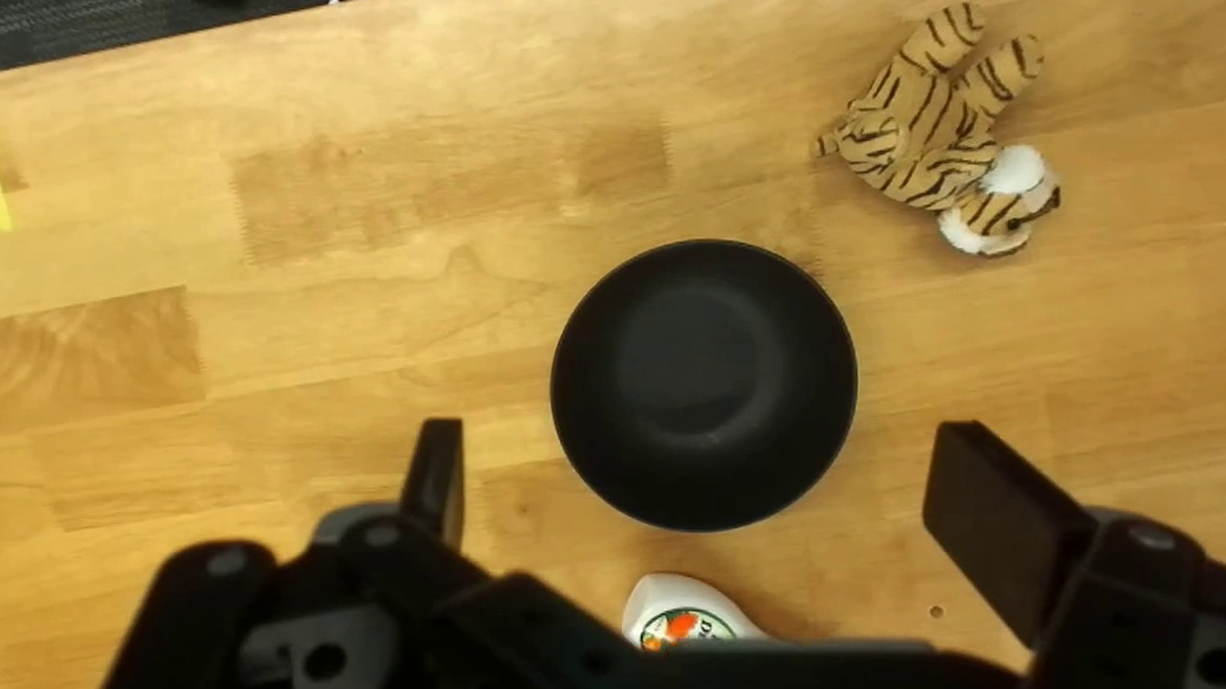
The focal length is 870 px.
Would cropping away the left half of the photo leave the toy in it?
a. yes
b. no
a
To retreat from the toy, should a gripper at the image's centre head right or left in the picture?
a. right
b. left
b
